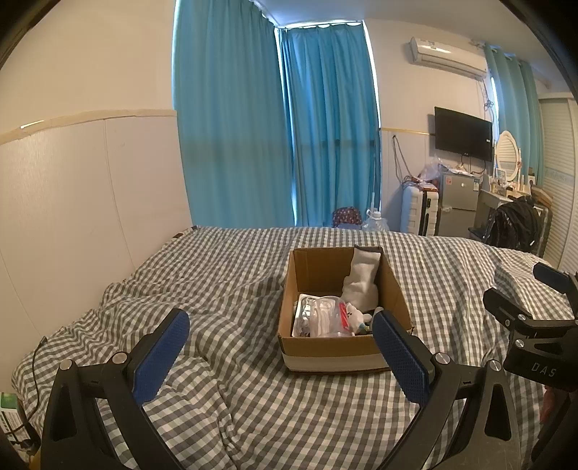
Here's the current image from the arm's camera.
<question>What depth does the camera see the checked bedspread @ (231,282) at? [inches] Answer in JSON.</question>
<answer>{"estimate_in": 20.7}</answer>
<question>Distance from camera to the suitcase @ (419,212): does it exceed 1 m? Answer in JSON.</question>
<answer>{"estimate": true}</answer>
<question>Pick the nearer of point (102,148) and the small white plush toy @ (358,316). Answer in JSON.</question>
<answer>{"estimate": "small white plush toy @ (358,316)"}</answer>
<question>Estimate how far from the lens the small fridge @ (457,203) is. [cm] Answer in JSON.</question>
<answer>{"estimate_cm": 143.1}</answer>
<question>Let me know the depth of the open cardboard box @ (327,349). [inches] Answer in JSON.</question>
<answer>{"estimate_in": 10.4}</answer>
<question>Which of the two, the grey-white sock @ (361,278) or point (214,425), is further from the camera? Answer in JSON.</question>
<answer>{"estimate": "grey-white sock @ (361,278)"}</answer>
